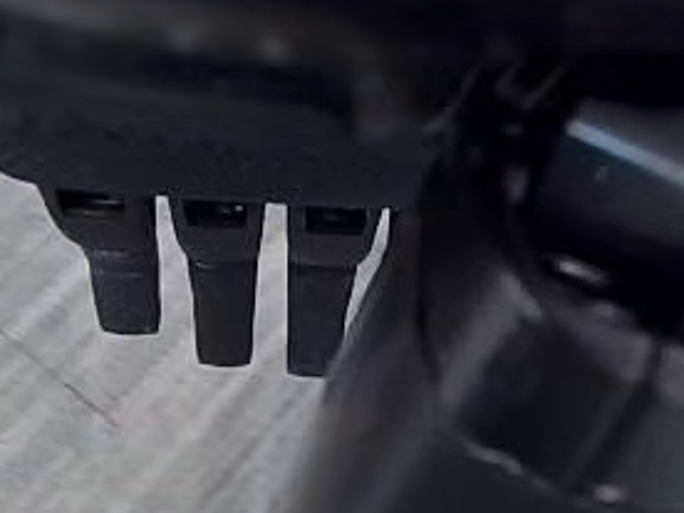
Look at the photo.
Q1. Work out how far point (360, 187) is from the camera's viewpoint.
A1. ~3.1 in

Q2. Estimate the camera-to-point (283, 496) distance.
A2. ~2.7 in

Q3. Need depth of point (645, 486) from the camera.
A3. ~2.0 in

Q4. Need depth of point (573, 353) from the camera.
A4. ~1.9 in

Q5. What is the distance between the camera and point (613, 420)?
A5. ~1.9 in

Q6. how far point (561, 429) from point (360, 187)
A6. ~1.5 in

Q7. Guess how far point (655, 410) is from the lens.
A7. ~1.9 in

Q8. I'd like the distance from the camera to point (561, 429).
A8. ~2.0 in

